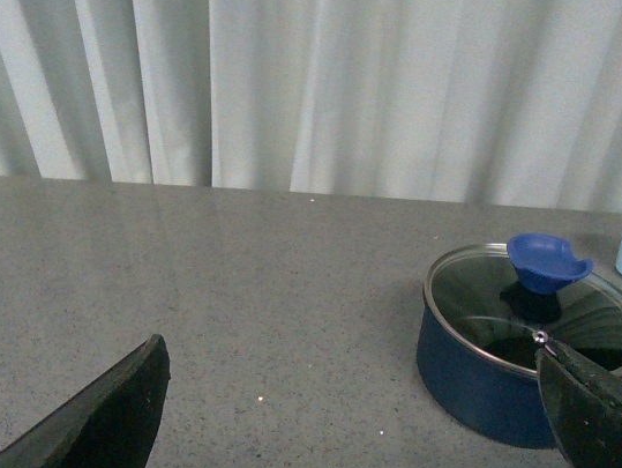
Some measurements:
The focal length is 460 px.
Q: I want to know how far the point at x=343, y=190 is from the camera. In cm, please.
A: 76.4 cm, roughly.
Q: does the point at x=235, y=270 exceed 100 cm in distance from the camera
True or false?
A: false
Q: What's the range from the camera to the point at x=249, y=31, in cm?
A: Maybe 63.1 cm.
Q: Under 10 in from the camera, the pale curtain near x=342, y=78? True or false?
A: false
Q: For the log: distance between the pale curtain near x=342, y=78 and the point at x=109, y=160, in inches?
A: About 15.4 in.
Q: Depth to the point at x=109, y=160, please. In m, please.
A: Maybe 0.744 m.
